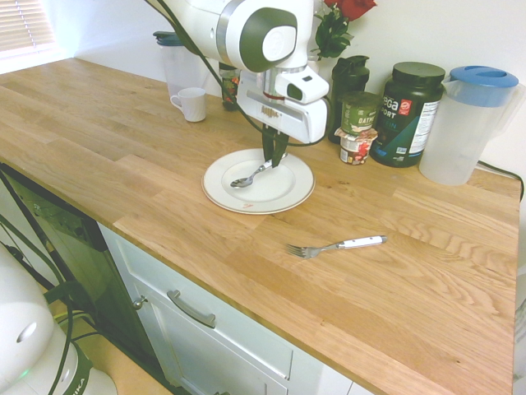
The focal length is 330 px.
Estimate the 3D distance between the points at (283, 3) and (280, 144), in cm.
25.6
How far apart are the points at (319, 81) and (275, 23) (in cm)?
15.0
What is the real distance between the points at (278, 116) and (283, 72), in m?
0.090
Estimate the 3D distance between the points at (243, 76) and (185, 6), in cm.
18.3
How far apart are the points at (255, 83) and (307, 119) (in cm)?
13.5
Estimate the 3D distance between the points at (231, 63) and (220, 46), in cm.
2.8
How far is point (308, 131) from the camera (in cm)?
56.9
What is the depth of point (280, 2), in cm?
45.2
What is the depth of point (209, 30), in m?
0.461
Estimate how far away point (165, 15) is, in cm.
46.0
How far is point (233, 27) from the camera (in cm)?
43.4
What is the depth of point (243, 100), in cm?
65.6
